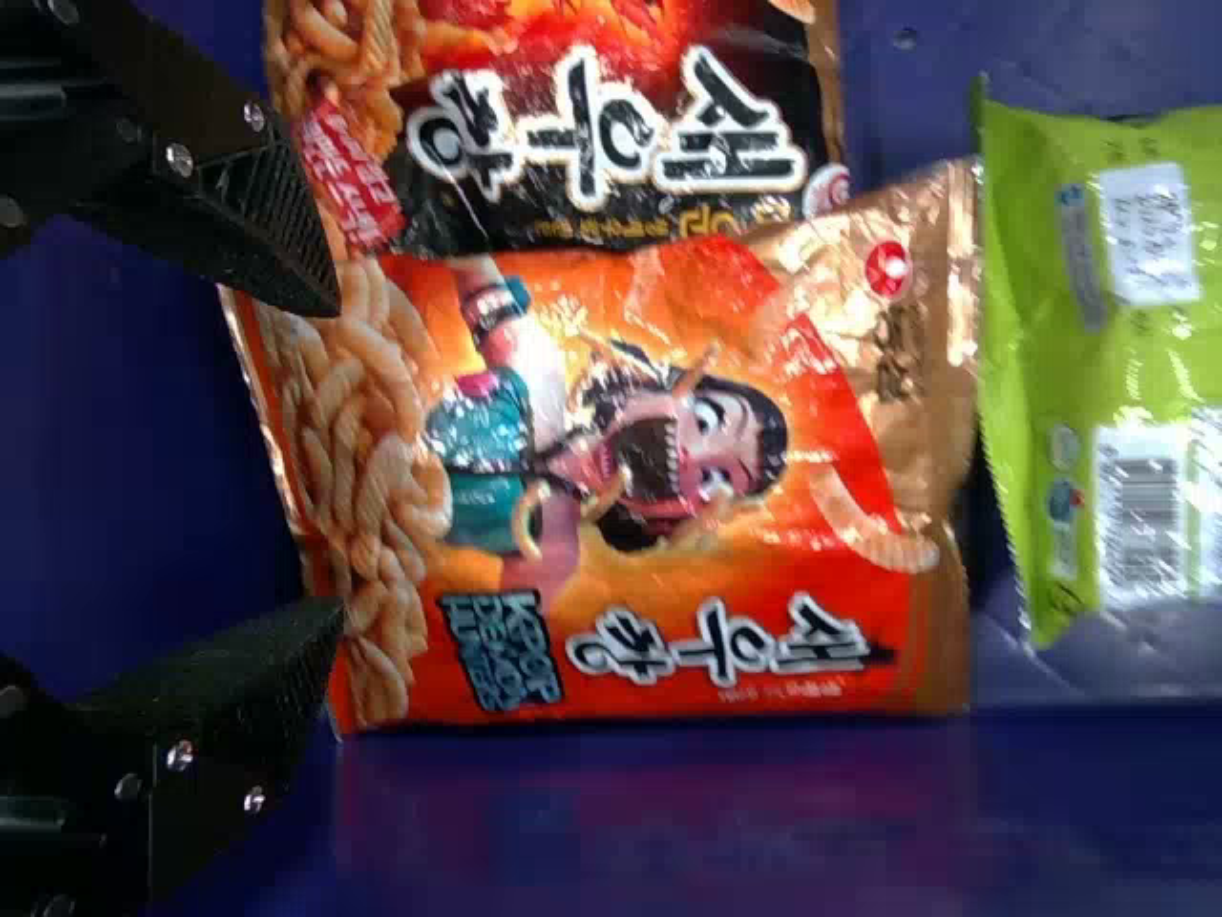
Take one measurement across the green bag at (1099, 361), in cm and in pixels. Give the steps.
Actual size ≈ 14.0 cm
Endpoints: (1099, 119), (1099, 612)
Apparent size = 612 - 119 = 493 px
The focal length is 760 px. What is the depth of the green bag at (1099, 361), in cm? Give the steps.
Depth = focal length × actual size / apparent size = 760 × 14.0 / 493 = 21.6 cm
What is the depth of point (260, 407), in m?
0.241
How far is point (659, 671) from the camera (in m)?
0.234
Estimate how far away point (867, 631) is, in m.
0.226
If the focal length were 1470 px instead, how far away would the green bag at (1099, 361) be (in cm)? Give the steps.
Depth = focal length × actual size / apparent size = 1470 × 14.0 / 493 = 41.7 cm
